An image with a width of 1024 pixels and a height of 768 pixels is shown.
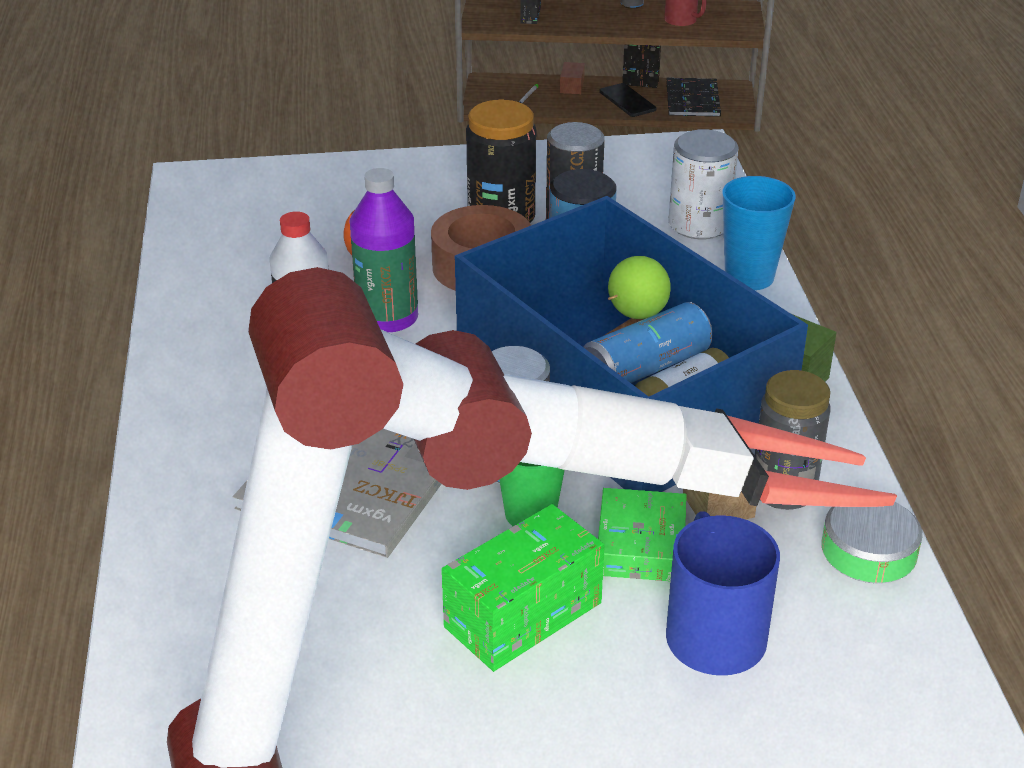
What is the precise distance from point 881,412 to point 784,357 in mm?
1249

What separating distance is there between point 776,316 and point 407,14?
270.8 cm

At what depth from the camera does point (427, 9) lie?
3977mm

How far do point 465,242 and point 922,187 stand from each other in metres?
1.778

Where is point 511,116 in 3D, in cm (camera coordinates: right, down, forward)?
(-0.1, -30.7, 172.5)

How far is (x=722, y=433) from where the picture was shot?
1.001 meters

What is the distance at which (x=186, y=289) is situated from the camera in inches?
66.61

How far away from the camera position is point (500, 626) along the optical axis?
121.6 cm

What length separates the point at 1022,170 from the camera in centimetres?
329.5

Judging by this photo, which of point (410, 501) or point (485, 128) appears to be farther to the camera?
point (485, 128)

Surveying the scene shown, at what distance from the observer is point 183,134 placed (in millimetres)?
3426

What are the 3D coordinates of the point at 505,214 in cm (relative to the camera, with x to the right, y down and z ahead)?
(-0.7, -19.5, 172.8)

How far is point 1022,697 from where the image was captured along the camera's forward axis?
211.0cm

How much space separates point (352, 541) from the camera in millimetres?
1360

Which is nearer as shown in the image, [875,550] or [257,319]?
[257,319]

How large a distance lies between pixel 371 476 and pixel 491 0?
90.28 inches

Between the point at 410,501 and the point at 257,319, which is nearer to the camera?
the point at 257,319

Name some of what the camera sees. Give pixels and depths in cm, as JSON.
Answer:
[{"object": "box", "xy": [640, 532], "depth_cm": 133.5}]
